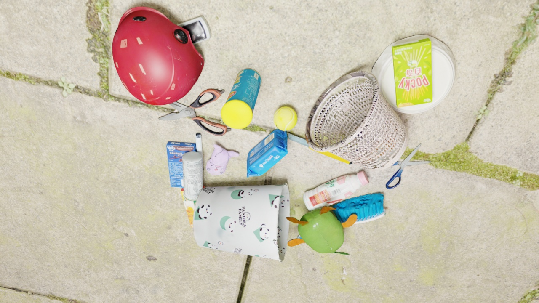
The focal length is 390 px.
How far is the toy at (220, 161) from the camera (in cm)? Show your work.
Edges: (223, 147), (212, 175)
True size across the view ≈ 8.8 cm
Size in pixels = √((223 - 212)² + (175 - 147)²) = 30 px
Distance from the camera = focal length × true size / size in pixels = 390 × 8.8 / 30 = 114.4 cm
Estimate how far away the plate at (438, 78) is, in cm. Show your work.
Edges: (371, 73), (455, 73)
True size across the view ≈ 21.0 cm
Size in pixels = 455 - 371 = 84 px
Distance from the camera = focal length × true size / size in pixels = 390 × 21.0 / 84 = 97.5 cm
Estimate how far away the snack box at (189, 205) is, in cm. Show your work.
Edges: (181, 188), (192, 226)
True size across the view ≈ 13.1 cm
Size in pixels = √((192 - 181)² + (226 - 188)²) = 40 px
Distance from the camera = focal length × true size / size in pixels = 390 × 13.1 / 40 = 127.7 cm
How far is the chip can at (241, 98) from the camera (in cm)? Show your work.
Edges: (248, 68), (233, 128)
True size across the view ≈ 15.2 cm
Size in pixels = √((248 - 233)² + (128 - 68)²) = 62 px
Distance from the camera = focal length × true size / size in pixels = 390 × 15.2 / 62 = 95.6 cm
